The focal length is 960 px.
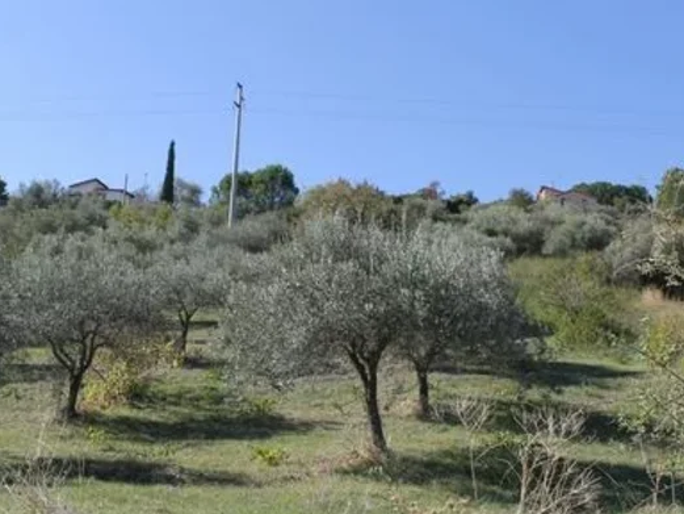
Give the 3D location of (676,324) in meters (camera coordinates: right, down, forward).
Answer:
(3.00, 0.61, 8.86)

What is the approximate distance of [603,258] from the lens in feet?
122

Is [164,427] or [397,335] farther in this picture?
[164,427]

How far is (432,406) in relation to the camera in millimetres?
21038

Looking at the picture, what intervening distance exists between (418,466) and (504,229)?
34.1m

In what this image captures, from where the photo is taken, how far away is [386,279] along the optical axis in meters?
15.9

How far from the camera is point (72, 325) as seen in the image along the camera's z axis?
67.7 feet

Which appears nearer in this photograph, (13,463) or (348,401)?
(13,463)

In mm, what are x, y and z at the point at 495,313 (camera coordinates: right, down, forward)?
(2894, 1073, 18432)

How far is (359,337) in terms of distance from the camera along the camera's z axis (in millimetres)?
15877

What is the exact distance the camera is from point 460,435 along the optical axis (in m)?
18.0

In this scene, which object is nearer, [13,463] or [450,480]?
[13,463]

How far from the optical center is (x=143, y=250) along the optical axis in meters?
45.6

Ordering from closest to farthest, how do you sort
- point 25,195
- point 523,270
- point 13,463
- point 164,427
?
point 13,463
point 164,427
point 523,270
point 25,195

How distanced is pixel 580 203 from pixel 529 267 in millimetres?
24856

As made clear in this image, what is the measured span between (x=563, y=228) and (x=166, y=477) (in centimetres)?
3582

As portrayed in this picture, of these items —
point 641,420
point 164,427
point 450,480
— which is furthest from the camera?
point 164,427

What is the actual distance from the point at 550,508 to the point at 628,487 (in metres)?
9.67

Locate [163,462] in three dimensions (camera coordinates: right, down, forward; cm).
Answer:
(-291, 334, 1549)

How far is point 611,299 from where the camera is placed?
3389 centimetres

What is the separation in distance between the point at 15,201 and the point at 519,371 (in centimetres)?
4983

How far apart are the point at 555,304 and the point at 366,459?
777 inches

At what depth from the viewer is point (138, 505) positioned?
10.4 metres
